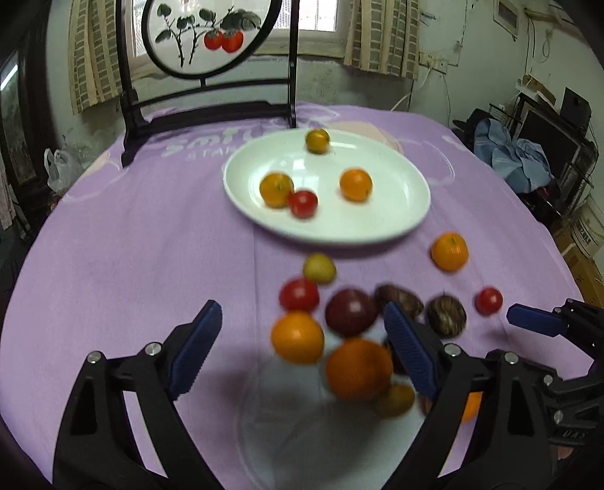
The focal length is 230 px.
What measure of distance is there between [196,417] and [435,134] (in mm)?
631

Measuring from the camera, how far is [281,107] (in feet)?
1.29

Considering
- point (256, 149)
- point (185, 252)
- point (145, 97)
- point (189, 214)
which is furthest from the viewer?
point (145, 97)

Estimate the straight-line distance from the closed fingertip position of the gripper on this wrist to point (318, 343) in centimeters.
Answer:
3.7

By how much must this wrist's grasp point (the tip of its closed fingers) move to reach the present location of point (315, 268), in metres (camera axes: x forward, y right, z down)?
(0.054, 0.011, -0.011)

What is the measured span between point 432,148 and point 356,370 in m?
0.43

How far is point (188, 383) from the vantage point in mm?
66

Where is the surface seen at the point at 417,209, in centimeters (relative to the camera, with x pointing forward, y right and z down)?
(23.7, 13.0, -3.3)

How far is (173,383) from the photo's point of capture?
56mm

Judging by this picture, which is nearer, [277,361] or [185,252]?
[277,361]

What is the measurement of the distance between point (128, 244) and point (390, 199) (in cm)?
32.0

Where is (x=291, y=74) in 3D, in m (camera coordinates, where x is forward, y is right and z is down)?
(0.337, -0.018, -0.291)

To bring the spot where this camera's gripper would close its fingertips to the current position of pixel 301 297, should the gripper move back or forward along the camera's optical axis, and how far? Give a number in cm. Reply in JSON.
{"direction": "forward", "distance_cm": 3.3}

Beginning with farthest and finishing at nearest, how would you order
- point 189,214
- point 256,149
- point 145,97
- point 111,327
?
point 145,97, point 256,149, point 189,214, point 111,327

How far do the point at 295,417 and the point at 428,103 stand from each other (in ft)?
4.40

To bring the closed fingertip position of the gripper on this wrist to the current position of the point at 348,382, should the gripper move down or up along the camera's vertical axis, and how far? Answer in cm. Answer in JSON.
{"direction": "down", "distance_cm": 5.2}

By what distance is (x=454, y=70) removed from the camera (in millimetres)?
785

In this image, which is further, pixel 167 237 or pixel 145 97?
pixel 145 97

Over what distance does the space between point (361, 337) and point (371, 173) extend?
23.7 cm

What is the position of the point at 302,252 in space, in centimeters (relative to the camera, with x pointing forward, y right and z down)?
(21.7, 0.1, 1.3)

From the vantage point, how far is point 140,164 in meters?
0.33

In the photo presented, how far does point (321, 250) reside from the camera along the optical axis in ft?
0.72

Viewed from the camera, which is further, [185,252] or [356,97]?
[356,97]

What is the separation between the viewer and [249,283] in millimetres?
192

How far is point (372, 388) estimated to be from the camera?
4.60 inches

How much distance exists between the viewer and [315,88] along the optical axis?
2.924ft

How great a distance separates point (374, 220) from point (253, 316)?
16.0 cm
